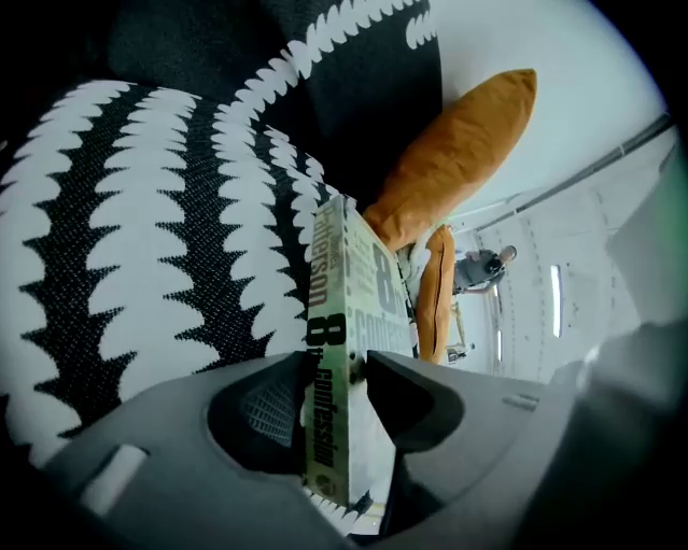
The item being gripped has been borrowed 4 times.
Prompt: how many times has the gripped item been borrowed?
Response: It has been borrowed 4 times.

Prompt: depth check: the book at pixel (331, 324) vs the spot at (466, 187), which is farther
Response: the spot at (466, 187)

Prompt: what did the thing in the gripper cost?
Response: I can't tell its price from the photo.

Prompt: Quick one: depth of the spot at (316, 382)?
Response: 9.1 centimeters

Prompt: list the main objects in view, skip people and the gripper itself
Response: A book, orange cushions, black-and-white patterned fabric, ceiling lights.

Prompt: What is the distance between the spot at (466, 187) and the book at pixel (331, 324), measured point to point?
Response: 30.5 centimeters

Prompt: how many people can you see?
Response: I can see one person, in the background.

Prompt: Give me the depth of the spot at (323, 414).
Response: 8.2 centimeters

